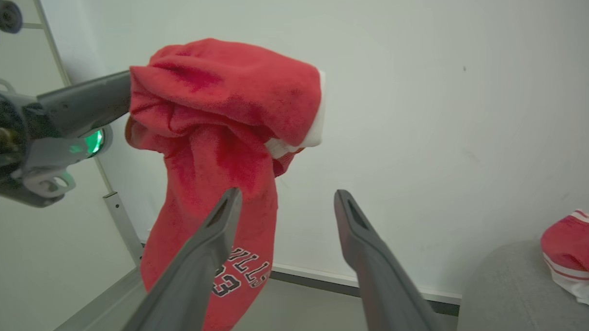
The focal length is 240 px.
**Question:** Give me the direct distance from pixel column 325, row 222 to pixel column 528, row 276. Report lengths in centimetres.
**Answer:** The 3D distance between pixel column 325, row 222 and pixel column 528, row 276 comes to 42.1 cm.

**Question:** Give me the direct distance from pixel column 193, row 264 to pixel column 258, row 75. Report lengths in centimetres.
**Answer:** The 3D distance between pixel column 193, row 264 and pixel column 258, row 75 comes to 9.5 cm.

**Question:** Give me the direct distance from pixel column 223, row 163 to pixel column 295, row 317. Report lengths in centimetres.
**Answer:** The 3D distance between pixel column 223, row 163 and pixel column 295, row 317 comes to 67.6 cm.

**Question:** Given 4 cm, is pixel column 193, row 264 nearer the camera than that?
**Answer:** no

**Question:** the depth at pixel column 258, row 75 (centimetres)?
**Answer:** The range from the camera to pixel column 258, row 75 is 12.4 cm.

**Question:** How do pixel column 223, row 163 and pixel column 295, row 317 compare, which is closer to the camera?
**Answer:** Of pixel column 295, row 317 and pixel column 223, row 163, the one nearer the lens is pixel column 223, row 163.

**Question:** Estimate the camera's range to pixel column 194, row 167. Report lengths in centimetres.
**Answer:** The camera is separated from pixel column 194, row 167 by 14.8 cm.

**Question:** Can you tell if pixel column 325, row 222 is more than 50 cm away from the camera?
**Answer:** yes

